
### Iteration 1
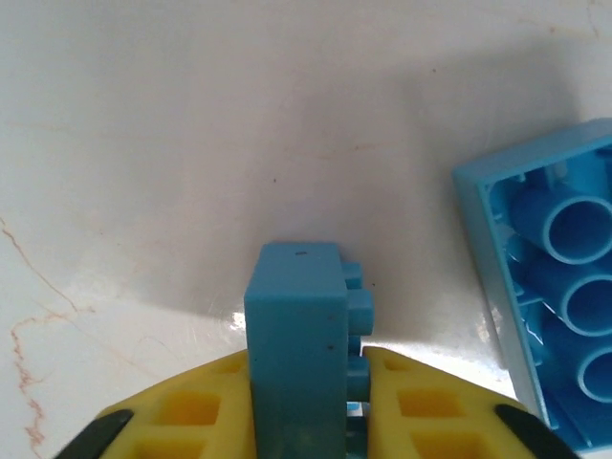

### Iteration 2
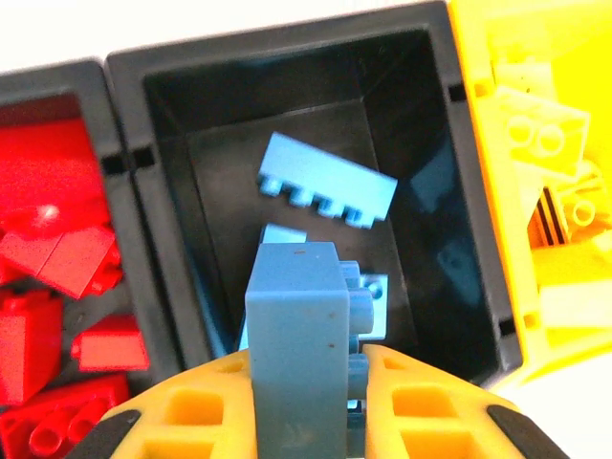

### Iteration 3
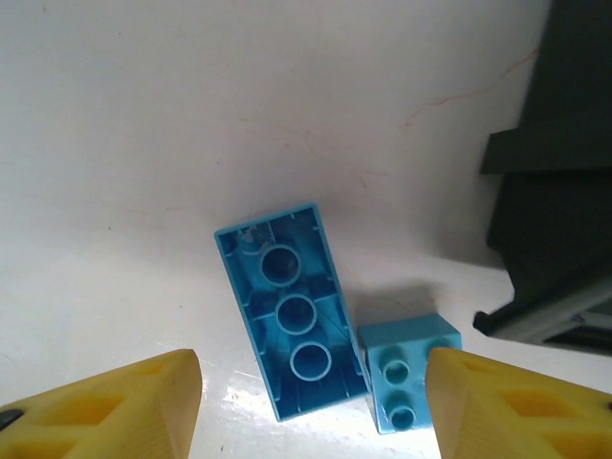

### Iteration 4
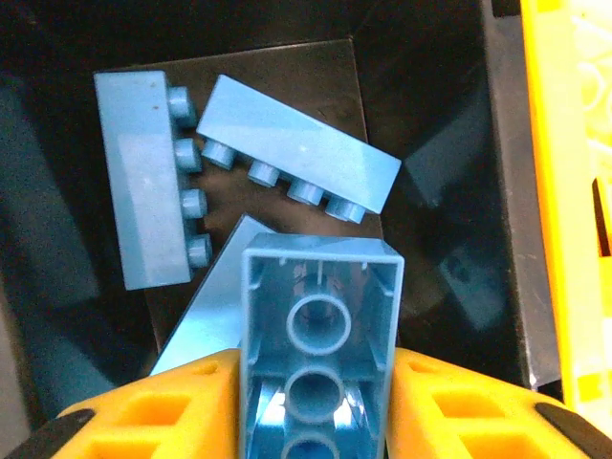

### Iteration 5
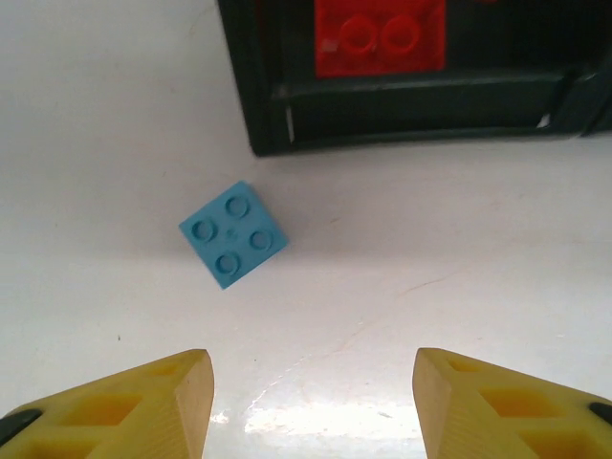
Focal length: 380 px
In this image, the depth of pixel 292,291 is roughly 16.5 centimeters.
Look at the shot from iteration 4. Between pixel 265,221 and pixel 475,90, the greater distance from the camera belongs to pixel 265,221.
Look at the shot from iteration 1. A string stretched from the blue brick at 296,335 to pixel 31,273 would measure 9.1 centimeters.
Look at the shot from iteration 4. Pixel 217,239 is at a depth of 14.5 centimeters.
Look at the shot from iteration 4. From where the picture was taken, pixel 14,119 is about 8.2 centimeters away.
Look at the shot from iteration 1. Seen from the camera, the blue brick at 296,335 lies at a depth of 6.9 centimeters.
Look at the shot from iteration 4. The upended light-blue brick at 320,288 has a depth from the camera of 8.1 centimeters.
